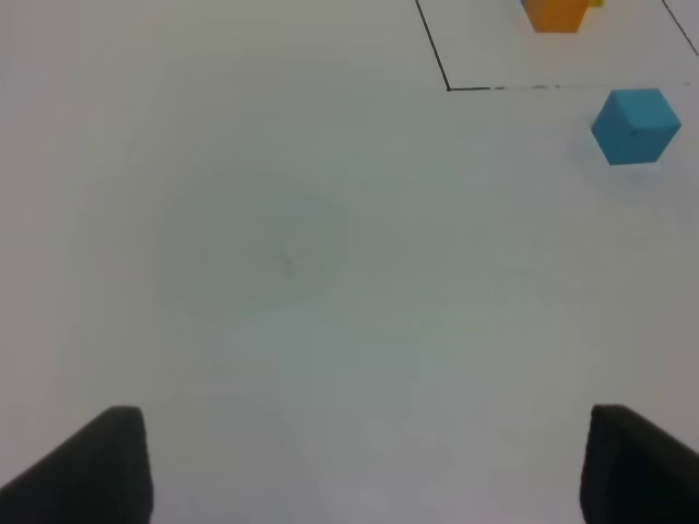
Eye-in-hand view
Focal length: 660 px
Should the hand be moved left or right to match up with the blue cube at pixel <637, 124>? Right.
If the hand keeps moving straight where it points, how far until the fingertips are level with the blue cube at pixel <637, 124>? 0.363 m.
